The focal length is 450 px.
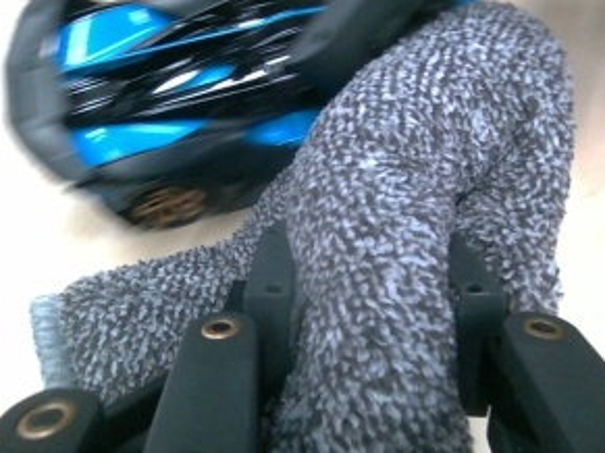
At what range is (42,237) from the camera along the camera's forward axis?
0.426 feet

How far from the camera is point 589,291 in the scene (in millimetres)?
127

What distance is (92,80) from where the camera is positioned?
116 millimetres

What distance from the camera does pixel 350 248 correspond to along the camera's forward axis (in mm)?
66

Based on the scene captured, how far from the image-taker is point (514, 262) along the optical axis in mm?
80

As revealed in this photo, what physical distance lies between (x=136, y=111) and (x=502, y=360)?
100mm

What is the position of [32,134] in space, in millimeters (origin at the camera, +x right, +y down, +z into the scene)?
(-63, -22, 106)

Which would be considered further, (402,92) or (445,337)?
(402,92)

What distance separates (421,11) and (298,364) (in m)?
0.07

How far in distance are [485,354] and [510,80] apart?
2.08 inches

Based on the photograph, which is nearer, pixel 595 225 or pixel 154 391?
pixel 154 391

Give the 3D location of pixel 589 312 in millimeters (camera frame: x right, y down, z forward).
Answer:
(80, 24, 124)

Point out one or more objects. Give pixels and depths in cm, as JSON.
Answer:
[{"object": "grey fuzzy cloth", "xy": [410, 206], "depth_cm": 7.0}]

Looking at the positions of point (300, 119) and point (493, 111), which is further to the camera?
point (300, 119)

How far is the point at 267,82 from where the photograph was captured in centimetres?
11.6

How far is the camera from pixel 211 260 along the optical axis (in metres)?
0.09

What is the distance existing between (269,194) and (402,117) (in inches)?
1.87

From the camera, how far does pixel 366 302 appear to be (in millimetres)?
61
